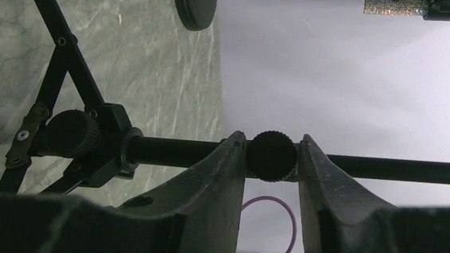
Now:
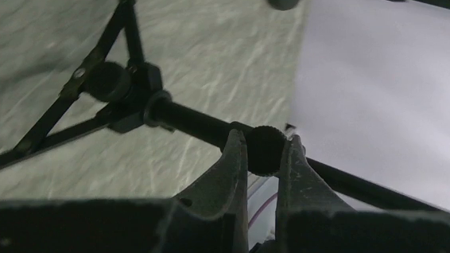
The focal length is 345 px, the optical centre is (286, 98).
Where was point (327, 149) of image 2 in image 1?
hidden
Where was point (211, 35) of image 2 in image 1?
[143, 69]
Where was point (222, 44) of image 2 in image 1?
[154, 76]
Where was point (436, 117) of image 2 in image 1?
[359, 94]
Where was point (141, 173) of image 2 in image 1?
hidden
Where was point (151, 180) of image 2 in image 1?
hidden
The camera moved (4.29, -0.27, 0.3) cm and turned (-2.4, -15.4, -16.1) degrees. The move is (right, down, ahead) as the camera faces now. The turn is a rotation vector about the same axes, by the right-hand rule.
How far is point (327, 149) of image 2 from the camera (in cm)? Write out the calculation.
Same point in image 1: hidden, so can't triangulate
Depth by eye ≈ 64.9 cm
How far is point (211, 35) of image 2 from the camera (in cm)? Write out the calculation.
Same point in image 1: (143, 69)
Lens distortion: small
Corrected for the turn = (143, 69) rotated by (2.4, 15.4, 16.1) degrees = (256, 33)
Disparity in x = 256 - 211 = 45 px
Pixels from centre = 256 - 286 = -30 px
Depth = (focal length * move right - pixels from centre * move ahead) / disparity = (345 * 4.29 - (-30) * 0.3) / 45 = (1480.05 - (-9)) / 45 = 1489.05 / 45 = 33.1 cm
